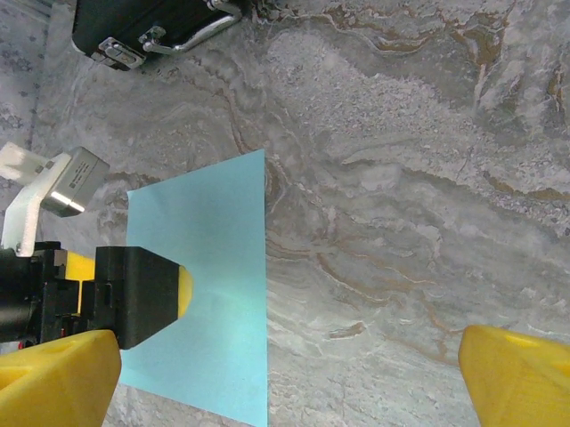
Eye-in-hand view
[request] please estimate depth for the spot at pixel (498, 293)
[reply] 16.0 cm
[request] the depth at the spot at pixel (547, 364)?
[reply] 6.9 cm
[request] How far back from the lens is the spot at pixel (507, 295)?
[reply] 15.8 cm
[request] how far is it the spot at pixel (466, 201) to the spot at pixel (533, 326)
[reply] 6.3 cm
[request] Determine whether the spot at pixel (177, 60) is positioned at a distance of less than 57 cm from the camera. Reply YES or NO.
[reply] YES
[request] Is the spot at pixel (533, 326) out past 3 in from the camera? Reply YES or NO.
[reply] YES
